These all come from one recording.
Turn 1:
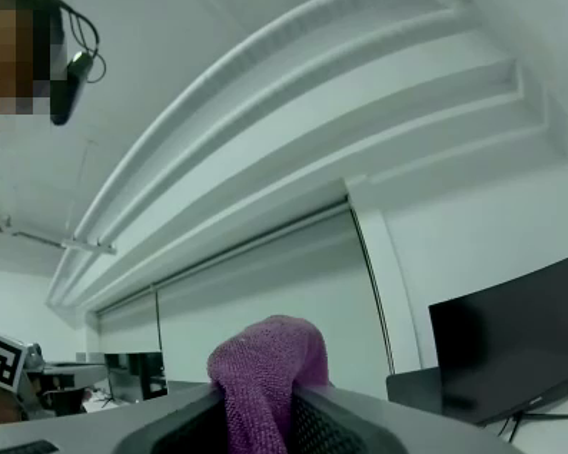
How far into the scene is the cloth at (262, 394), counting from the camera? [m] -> 0.074
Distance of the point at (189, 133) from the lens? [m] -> 1.568
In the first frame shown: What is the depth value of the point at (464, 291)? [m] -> 0.626
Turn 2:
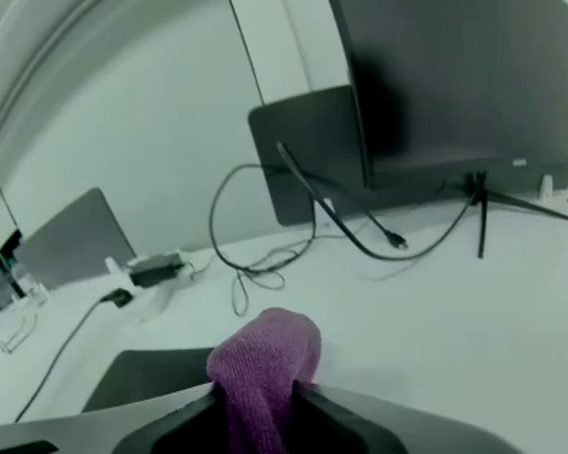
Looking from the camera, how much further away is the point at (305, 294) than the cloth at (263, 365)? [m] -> 0.192
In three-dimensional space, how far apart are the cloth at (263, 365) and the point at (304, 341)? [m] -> 0.029
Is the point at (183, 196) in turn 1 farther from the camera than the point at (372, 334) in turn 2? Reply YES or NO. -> YES.
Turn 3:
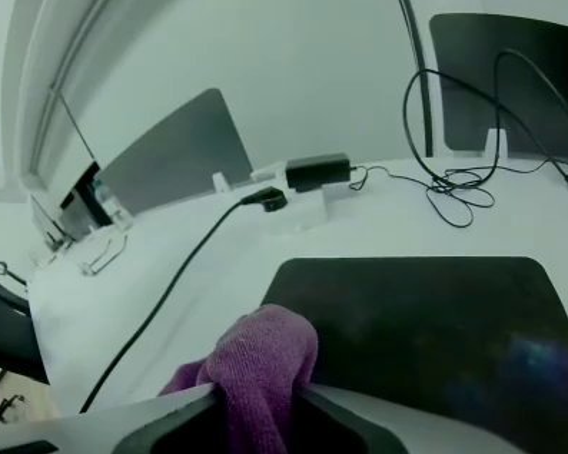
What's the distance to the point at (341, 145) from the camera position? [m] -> 0.687
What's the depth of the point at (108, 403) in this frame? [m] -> 0.125
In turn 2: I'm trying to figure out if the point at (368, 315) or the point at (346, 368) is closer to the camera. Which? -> point at (346, 368)
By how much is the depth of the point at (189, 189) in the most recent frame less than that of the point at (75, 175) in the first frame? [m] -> 1.355
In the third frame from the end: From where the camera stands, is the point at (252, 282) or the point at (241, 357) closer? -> point at (241, 357)
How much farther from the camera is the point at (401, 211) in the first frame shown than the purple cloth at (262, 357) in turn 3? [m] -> 0.722
